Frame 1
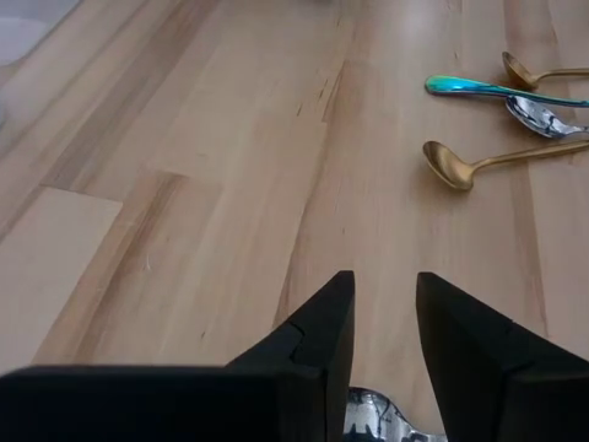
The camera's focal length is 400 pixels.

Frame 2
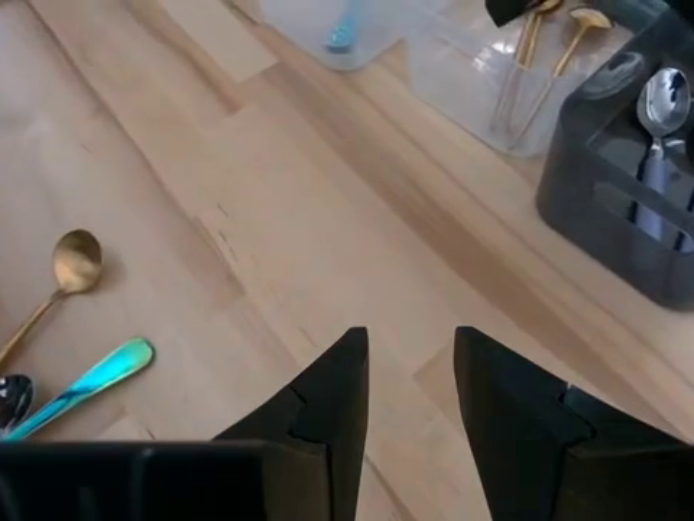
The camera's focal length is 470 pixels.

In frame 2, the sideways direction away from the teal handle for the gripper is right.
